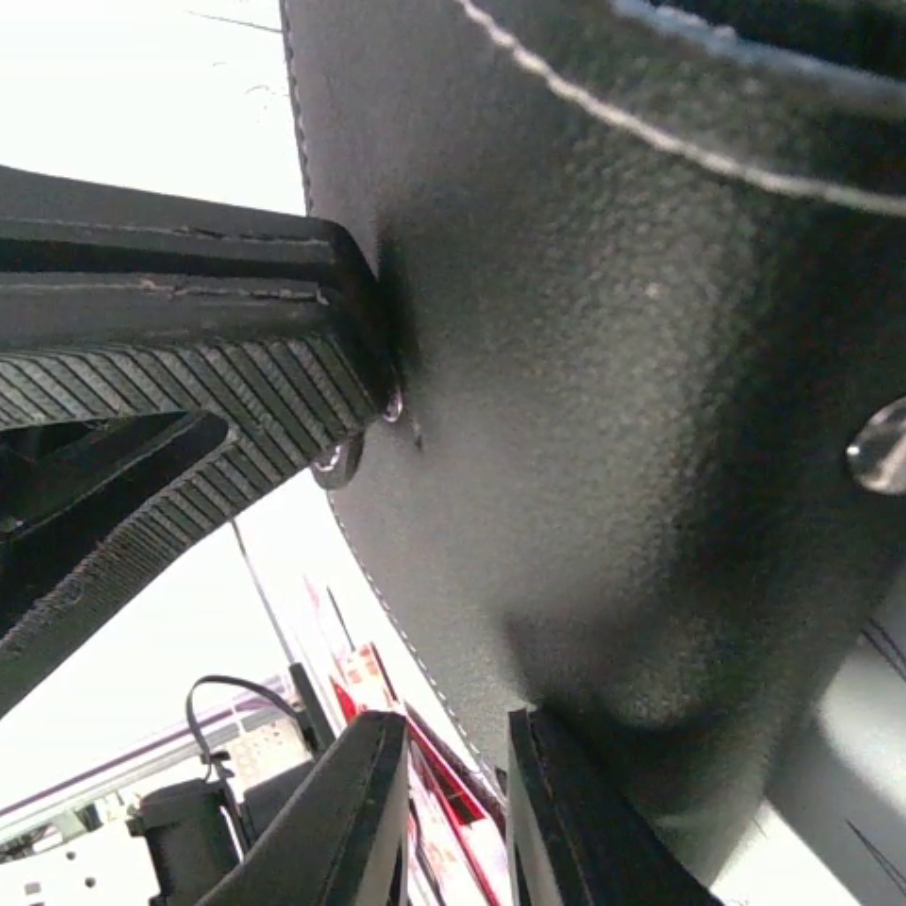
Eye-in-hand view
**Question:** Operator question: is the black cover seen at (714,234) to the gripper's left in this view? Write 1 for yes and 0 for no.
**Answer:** 0

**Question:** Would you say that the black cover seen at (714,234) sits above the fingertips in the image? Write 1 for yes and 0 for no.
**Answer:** 1

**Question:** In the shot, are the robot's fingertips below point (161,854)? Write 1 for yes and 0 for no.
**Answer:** 0

